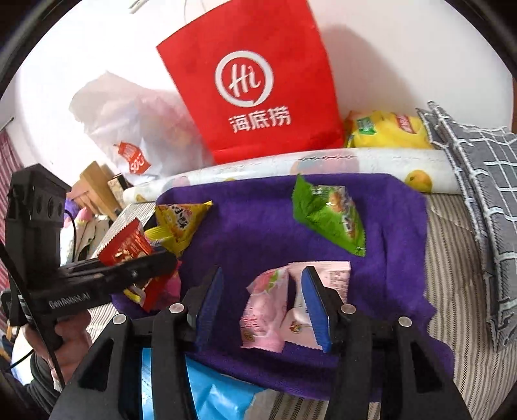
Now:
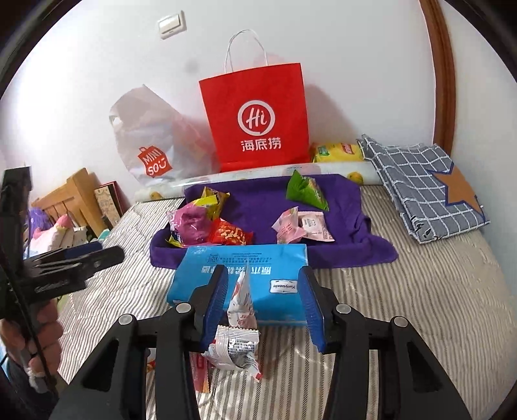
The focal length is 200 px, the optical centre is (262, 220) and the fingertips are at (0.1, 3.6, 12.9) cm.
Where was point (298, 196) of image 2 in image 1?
[308, 224]
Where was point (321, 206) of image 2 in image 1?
[351, 247]
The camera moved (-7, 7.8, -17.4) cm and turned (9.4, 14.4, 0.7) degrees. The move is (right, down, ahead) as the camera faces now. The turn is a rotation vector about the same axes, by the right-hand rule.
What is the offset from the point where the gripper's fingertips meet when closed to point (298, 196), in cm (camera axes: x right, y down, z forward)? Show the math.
Match in image 1: (308, 224)
Lens distortion: small
With the camera's turn undone = (308, 224) rotated by (-9.4, -14.4, -0.7) degrees = (257, 257)
Disparity in y = 257 - 196 = 61 px
Pixels from centre = 257 - 220 = 37 px
Depth = (focal length · move down - pixels from centre · move ahead) / disparity = (200 · 7.8 - 37 · (-17.4)) / 61 = (1560 - (-643.8)) / 61 = 2203.8 / 61 = 36.1 cm
Right of the camera ≈ 6.6 cm
Down from the camera ≈ -4.2 cm
From the fingertips = (right, down, depth) - fingertips = (6.6, -4.2, 36.1) - (0.1, 3.6, 12.9) = (6.5, -7.8, 23.2) cm
Between the fingers? no
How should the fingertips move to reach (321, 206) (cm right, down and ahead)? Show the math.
Match in image 1: (351, 247)
Lens distortion: small
With the camera's turn undone = (351, 247) rotated by (-9.4, -14.4, -0.7) degrees = (298, 277)
Disparity in y = 277 - 206 = 71 px
Pixels from centre = 277 - 220 = 57 px
Depth = (focal length · move down - pixels from centre · move ahead) / disparity = (200 · 7.8 - 57 · (-17.4)) / 71 = (1560 - (-991.8)) / 71 = 2551.8 / 71 = 35.9 cm
Right of the camera ≈ 11.1 cm
Down from the camera ≈ -2.5 cm
From the fingertips = (right, down, depth) - fingertips = (11.1, -2.5, 35.9) - (0.1, 3.6, 12.9) = (11.0, -6.1, 23.0) cm
Between the fingers? no
